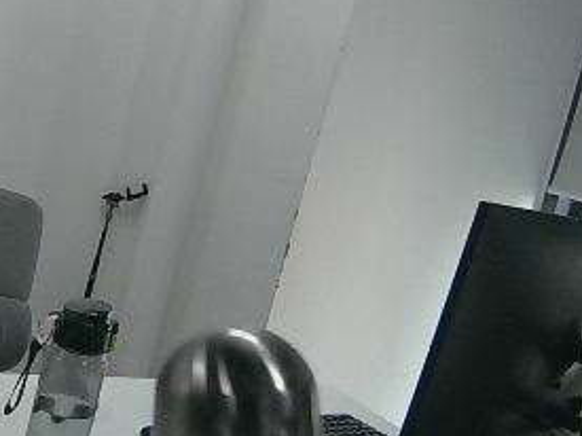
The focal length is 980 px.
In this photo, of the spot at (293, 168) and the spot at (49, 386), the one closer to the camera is the spot at (49, 386).
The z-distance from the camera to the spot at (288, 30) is 2.52 m.
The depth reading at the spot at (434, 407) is 1.09 m.
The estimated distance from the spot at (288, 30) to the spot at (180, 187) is 0.52 m.
